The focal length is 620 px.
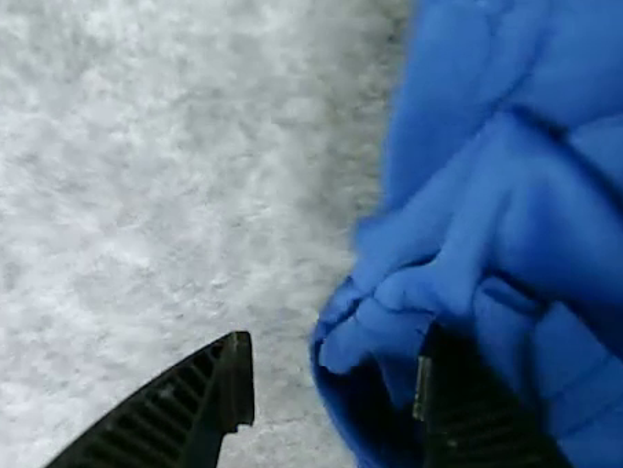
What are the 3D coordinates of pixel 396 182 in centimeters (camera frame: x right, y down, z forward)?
(1.5, -0.9, 11.3)

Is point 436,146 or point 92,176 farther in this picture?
point 92,176

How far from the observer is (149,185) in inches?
5.24

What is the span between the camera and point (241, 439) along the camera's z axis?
19.2cm

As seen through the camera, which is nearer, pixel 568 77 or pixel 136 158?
pixel 568 77

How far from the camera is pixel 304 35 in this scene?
0.356 feet

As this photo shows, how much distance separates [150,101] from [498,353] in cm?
8.2

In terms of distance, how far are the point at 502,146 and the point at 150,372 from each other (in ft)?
0.388

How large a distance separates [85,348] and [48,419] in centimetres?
4.3

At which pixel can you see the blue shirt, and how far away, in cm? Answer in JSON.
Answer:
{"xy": [568, 201], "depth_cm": 10.4}

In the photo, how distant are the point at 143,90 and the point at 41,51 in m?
0.020

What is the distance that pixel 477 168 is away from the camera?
0.107m

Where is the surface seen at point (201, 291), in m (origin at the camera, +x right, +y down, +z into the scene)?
(-0.027, 0.014, 0.152)

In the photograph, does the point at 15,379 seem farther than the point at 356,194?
Yes

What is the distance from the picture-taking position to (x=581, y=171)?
4.02 inches

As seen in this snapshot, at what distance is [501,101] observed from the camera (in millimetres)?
101

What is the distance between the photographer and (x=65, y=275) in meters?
0.154

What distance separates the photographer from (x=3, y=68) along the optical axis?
0.119m
